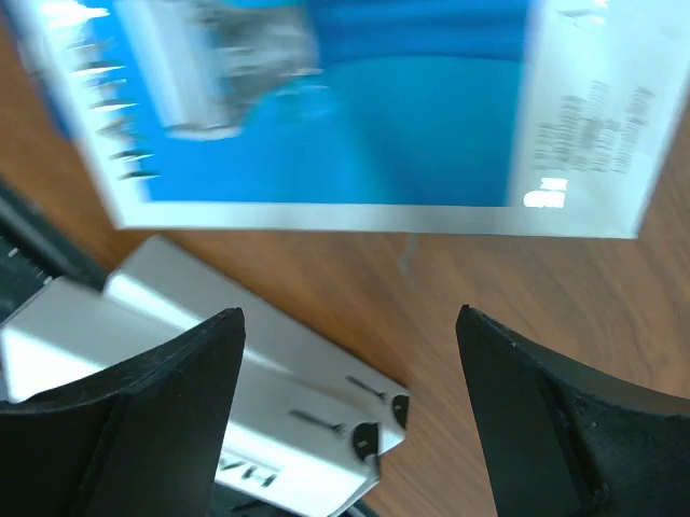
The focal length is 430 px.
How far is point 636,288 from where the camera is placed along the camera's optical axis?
0.181 metres

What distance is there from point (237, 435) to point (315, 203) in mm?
104

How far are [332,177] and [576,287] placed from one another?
0.384 ft

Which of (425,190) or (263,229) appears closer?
(425,190)

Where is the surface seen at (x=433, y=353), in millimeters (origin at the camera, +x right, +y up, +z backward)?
(43, -47, -226)

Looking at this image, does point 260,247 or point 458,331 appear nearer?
point 458,331

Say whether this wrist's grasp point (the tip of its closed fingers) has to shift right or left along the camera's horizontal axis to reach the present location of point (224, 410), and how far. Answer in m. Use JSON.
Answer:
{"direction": "left", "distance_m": 0.037}

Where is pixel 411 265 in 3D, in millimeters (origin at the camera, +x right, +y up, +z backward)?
(26, 0, -194)

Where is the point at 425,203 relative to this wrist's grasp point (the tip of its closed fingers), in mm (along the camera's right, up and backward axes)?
(31, 43, -24)

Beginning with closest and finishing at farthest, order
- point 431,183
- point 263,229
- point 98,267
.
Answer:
point 431,183 < point 263,229 < point 98,267

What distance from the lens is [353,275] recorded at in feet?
0.664

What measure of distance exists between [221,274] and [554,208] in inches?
6.20

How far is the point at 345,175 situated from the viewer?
0.563 feet

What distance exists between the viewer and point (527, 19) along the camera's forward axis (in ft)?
0.427

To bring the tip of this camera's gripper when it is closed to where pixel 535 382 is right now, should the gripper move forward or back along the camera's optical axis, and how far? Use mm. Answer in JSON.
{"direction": "back", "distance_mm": 64}

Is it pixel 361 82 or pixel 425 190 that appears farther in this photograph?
pixel 425 190

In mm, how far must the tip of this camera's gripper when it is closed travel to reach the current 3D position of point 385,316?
68

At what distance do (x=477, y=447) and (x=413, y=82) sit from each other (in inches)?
8.92

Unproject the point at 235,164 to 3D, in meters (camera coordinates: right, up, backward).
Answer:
(-0.049, 0.042, -0.177)

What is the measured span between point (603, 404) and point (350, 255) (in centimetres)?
14.0

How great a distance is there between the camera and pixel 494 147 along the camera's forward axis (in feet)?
0.510

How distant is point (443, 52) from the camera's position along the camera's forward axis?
13.9 centimetres

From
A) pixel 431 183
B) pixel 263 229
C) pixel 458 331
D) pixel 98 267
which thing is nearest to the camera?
pixel 458 331

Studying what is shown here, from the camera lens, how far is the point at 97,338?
0.596 feet

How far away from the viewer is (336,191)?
6.96 inches

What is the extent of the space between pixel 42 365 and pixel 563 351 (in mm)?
234

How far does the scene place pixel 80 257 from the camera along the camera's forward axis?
0.226 metres
